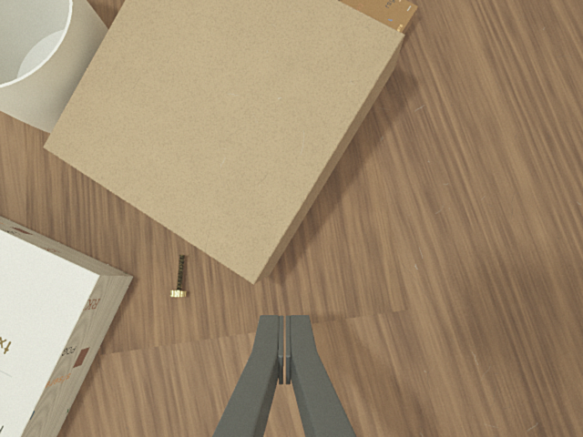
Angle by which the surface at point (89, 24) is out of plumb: 1 deg
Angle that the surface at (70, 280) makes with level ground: 0 deg
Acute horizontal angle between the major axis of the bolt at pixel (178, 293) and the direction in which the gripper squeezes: 87 deg
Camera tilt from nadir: 10 deg
